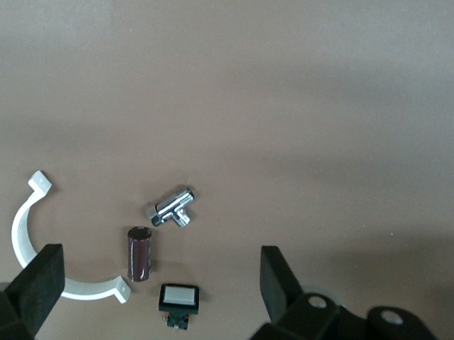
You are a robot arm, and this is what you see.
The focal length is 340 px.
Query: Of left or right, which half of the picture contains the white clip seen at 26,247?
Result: left
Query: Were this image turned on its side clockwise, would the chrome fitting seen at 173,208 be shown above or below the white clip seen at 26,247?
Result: below
